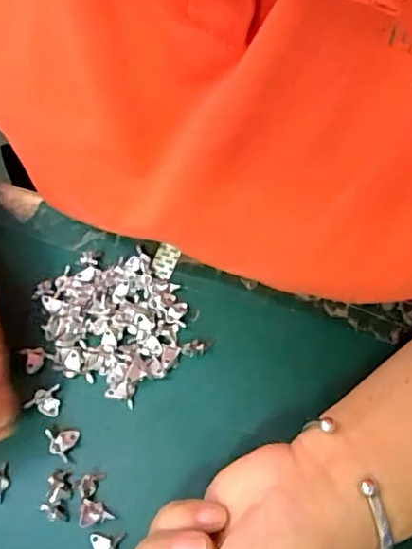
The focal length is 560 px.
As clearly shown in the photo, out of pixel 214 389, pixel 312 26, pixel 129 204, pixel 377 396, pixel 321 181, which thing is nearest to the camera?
pixel 312 26

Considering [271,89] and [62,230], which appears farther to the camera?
[62,230]

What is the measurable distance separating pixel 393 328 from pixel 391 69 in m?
0.161

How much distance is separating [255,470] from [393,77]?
0.490 feet

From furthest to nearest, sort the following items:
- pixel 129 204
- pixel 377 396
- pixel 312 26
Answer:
pixel 129 204
pixel 377 396
pixel 312 26

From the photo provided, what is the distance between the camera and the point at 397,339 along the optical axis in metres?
0.280

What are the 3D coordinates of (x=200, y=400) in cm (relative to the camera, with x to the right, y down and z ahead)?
(-0.3, 6.4, 27.7)

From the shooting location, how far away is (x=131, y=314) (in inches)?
11.49

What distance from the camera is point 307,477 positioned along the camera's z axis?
0.202m

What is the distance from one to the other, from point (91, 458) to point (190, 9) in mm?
200

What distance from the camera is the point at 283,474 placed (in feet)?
0.679

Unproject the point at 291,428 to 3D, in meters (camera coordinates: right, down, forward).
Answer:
(0.042, 0.075, 0.266)

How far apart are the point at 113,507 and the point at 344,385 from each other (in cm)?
12.5

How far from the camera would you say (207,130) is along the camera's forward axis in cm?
19.8

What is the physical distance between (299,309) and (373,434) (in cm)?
9.4

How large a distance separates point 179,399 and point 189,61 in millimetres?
159

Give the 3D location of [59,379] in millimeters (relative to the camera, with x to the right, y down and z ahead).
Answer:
(-74, 54, 285)

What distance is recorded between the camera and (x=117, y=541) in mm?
252

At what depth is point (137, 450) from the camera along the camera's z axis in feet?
0.885

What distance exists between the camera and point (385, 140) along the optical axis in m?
0.167

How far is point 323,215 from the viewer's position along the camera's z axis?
0.196m

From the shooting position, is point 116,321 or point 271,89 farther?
point 116,321

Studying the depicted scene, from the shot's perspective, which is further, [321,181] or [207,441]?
[207,441]
